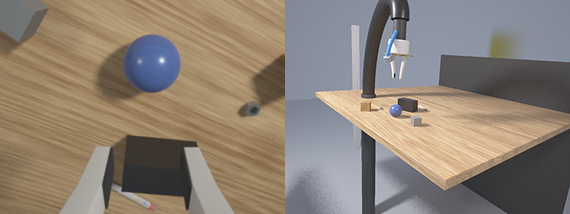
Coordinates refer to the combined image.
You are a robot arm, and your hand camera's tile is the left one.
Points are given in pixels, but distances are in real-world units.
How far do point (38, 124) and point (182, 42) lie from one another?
204mm

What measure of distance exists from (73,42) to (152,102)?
0.367 ft

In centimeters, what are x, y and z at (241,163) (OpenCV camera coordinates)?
(14.2, 8.1, 32.0)

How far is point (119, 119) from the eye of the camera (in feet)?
0.93

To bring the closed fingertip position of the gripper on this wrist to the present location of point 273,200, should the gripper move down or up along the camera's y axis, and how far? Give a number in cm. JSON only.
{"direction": "down", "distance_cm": 12.8}

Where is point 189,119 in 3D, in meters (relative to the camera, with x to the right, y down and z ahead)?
(0.060, 0.015, 0.284)

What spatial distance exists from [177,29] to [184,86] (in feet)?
0.21

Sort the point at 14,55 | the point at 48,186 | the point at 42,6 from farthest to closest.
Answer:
the point at 48,186
the point at 14,55
the point at 42,6

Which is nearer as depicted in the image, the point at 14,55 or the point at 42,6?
the point at 42,6

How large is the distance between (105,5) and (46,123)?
0.16m

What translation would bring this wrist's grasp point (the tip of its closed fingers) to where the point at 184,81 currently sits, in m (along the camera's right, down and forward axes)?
(0.046, -0.051, 0.171)

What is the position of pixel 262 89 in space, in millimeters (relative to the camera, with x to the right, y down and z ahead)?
(143, -21, 264)

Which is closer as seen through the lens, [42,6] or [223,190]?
[42,6]

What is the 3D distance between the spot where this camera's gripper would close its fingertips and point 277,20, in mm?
223

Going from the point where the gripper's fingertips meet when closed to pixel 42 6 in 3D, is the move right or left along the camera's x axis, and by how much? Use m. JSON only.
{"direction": "left", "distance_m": 0.097}

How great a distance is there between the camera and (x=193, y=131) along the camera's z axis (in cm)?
29.3

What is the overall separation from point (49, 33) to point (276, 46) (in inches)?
9.48

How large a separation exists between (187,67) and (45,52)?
15.7cm

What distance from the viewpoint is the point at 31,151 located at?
310 millimetres

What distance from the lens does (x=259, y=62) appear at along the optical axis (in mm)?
248

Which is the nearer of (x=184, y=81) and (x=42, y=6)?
(x=42, y=6)

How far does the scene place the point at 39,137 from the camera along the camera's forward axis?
0.978ft

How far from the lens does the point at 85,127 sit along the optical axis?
29.1 cm

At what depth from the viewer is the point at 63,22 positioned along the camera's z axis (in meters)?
0.23

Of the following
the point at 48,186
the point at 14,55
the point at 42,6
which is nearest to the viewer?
the point at 42,6

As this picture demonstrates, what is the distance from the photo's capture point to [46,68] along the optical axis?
252 mm

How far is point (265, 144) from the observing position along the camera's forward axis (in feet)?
1.00
